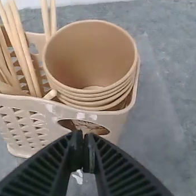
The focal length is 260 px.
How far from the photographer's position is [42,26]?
0.477 m

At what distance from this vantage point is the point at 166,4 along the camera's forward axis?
1.738 feet

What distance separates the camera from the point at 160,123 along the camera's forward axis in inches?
14.98

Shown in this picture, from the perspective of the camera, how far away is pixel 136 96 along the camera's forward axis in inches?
15.91

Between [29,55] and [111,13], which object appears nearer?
[29,55]

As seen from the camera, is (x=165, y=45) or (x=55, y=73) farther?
(x=165, y=45)

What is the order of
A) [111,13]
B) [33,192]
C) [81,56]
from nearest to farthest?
[33,192] → [81,56] → [111,13]

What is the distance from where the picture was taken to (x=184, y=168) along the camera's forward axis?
0.348 meters

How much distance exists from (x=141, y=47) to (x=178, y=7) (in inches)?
5.84

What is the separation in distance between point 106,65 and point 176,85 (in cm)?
20.7

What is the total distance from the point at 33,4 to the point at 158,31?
250 millimetres

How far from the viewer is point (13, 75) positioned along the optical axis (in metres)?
0.253

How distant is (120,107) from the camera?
21.2 centimetres

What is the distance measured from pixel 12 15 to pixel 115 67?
0.106 meters

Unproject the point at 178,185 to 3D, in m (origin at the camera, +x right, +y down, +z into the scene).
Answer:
(0.104, 0.114, 0.335)

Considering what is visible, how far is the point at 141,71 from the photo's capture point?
43.2 centimetres

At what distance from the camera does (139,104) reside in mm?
397

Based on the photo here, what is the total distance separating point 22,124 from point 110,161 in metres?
0.179

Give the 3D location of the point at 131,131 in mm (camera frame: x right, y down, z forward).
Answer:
(49, 49, 372)

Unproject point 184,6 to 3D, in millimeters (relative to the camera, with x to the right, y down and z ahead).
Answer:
(181, -192, 528)

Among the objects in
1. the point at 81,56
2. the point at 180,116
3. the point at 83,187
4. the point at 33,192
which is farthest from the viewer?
the point at 180,116

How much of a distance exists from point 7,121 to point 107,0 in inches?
14.48
